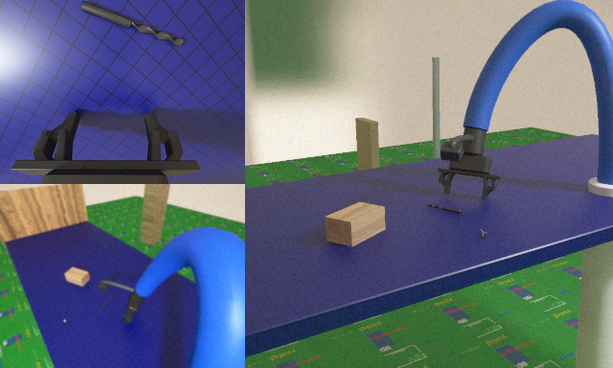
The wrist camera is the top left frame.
lateral delta fingertips to the drill bit @ (126, 22)

Just about 1.4 centimetres to the right.

How far into the scene is the drill bit @ (126, 22), counting from the camera?

The camera is 8.1 centimetres from the drill bit @ (126, 22).

